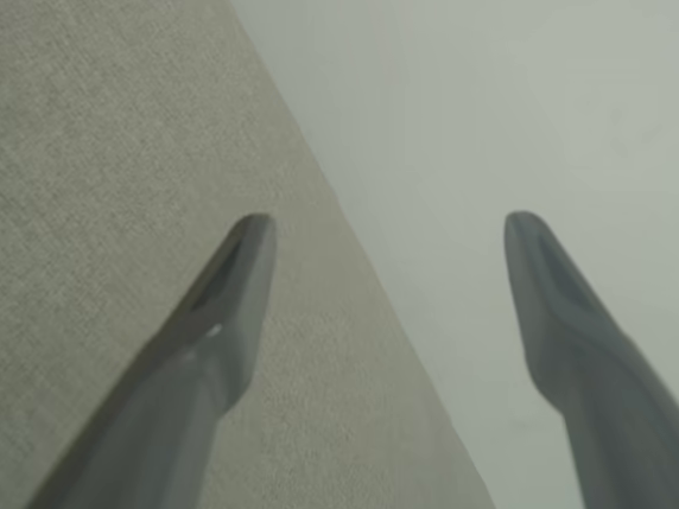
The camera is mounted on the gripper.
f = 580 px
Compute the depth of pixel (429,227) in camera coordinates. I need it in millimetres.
Roughly 735 millimetres from the viewpoint.
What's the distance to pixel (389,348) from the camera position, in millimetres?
Depth: 486 millimetres.
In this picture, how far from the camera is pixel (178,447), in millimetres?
Its depth is about 73 millimetres.
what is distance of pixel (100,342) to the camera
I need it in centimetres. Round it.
Looks like 22 centimetres.
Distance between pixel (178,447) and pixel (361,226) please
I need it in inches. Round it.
They're about 27 inches apart.
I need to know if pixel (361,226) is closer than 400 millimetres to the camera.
no
